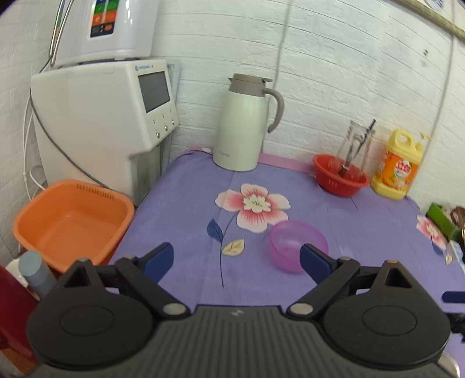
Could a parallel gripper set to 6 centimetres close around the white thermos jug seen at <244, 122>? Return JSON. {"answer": false}
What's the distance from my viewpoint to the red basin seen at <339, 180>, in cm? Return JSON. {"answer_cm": 52.3}
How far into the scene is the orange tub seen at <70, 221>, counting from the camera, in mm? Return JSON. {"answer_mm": 521}
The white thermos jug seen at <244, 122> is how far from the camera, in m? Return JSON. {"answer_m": 0.525}
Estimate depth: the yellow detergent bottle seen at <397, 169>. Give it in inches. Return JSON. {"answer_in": 22.6}
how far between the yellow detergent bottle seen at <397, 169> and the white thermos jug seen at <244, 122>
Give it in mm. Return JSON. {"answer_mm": 519}
